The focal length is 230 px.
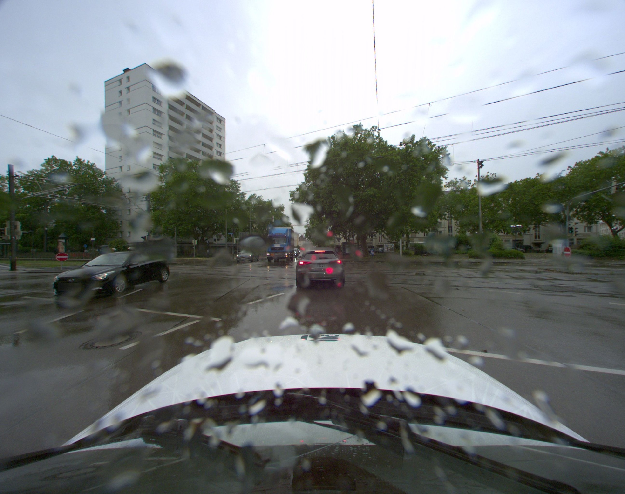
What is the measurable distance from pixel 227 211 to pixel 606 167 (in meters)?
68.6

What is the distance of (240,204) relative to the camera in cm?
5278

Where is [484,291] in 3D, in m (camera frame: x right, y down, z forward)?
(5.16, 1.38, 7.21)

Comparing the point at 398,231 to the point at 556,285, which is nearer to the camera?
the point at 556,285

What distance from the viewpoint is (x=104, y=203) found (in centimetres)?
5273

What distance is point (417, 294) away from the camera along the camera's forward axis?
6912 millimetres

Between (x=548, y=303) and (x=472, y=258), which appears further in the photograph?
(x=472, y=258)

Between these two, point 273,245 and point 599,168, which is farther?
point 599,168

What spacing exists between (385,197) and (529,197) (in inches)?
1467

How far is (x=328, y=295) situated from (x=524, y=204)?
58.5m

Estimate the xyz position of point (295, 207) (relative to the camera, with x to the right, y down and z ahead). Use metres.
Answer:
(-3.21, -5.76, 36.07)

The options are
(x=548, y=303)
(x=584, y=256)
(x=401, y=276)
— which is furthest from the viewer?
(x=584, y=256)

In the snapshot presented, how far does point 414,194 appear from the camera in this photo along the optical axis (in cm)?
2727

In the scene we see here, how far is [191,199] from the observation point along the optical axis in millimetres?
44252

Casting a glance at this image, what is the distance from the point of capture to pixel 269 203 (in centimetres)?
7593

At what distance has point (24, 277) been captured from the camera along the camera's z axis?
15.3 metres

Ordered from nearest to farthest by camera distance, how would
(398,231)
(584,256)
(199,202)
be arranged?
1. (584,256)
2. (398,231)
3. (199,202)

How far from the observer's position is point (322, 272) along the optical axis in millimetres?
7856

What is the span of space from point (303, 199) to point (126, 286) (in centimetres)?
2525

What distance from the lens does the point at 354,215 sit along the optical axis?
39.4 m

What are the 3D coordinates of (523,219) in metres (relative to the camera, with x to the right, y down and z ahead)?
(47.52, -5.86, 53.75)

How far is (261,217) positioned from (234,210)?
48.3 feet

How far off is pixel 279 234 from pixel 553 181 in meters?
56.0
